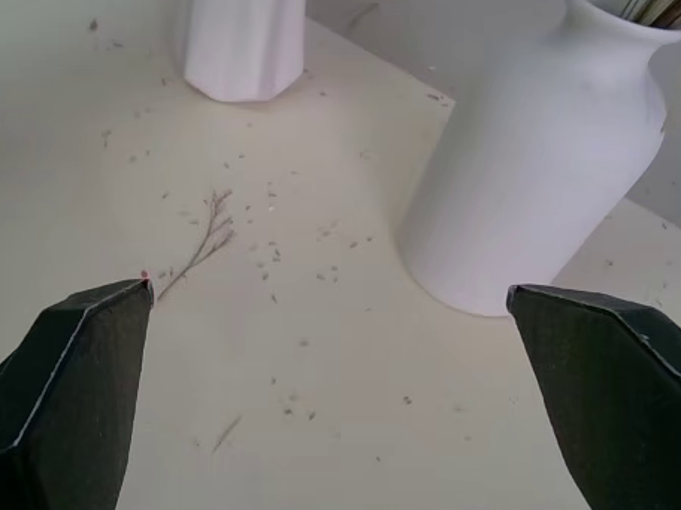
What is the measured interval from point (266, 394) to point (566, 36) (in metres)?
0.165

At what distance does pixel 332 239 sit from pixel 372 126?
0.321 feet

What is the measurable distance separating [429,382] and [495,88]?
119mm

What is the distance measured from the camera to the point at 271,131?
326 mm

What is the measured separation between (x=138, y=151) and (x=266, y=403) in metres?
0.148

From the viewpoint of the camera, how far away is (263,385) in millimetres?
227

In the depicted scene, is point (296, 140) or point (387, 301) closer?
point (387, 301)

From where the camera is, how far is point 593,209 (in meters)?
0.224

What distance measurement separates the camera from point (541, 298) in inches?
3.86

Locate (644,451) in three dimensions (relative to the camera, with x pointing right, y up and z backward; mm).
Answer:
(36, -23, -74)

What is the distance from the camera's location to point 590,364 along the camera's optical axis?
3.31 inches

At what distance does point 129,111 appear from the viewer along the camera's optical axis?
30.8 cm

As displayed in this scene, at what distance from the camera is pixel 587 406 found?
3.35 inches

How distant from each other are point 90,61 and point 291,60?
0.117 m

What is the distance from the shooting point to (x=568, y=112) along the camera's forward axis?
205 mm

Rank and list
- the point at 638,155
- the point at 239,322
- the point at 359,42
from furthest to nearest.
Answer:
the point at 359,42 > the point at 239,322 > the point at 638,155

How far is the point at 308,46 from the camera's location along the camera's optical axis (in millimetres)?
390

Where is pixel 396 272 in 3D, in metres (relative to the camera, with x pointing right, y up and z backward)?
(0.026, -0.008, -0.283)

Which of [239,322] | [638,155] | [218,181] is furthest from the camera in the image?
[218,181]

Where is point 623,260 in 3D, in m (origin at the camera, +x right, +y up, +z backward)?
(0.150, -0.002, -0.328)

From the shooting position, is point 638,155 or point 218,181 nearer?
point 638,155

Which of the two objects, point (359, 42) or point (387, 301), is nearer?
point (387, 301)

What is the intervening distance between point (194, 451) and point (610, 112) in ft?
0.594
